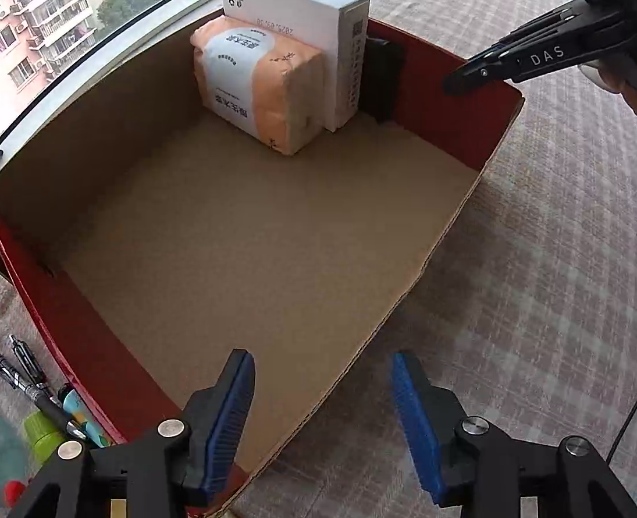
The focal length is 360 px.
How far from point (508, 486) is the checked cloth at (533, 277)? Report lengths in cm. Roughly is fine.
23 cm
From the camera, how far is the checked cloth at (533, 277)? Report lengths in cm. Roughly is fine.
24 cm
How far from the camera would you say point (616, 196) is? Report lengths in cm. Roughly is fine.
28 cm
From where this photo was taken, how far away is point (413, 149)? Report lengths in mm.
285 mm
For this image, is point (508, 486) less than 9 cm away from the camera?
yes
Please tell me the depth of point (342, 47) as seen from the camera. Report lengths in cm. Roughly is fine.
22 cm
